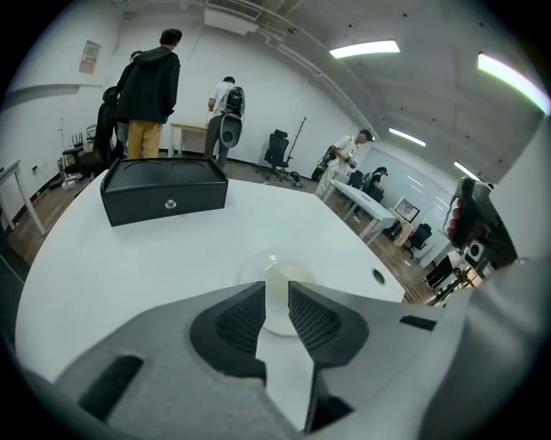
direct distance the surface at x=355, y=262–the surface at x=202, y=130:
2.4 m.
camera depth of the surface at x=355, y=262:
0.3 m.
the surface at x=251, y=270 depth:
0.2 m.
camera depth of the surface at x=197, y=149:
2.4 m.
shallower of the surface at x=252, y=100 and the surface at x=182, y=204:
The surface at x=182, y=204.
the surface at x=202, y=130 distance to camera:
1.6 m.
